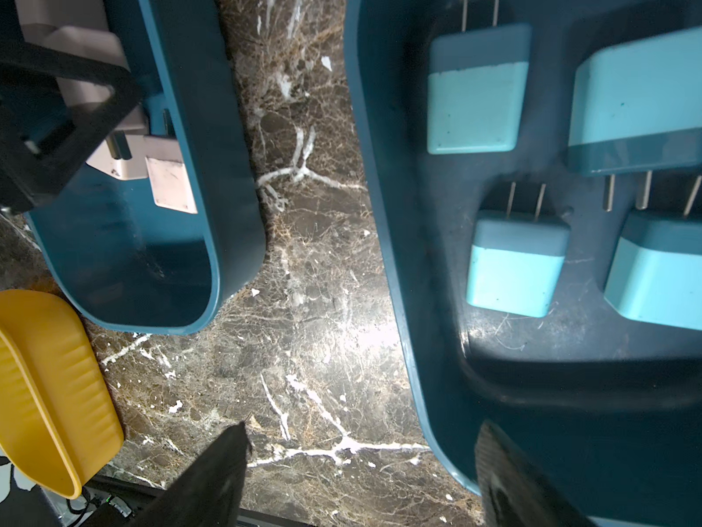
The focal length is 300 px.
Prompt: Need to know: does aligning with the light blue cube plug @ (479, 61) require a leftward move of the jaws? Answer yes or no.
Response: no

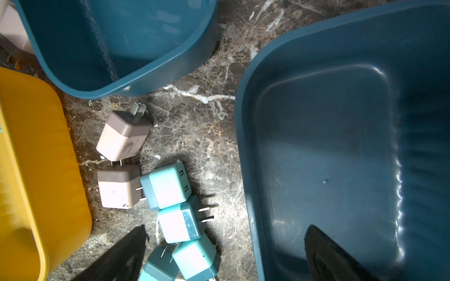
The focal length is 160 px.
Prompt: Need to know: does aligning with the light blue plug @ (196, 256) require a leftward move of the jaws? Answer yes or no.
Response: yes

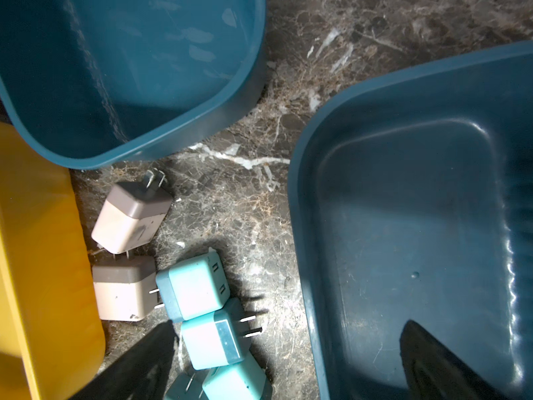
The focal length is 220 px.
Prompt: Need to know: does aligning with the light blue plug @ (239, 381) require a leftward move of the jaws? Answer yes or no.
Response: yes

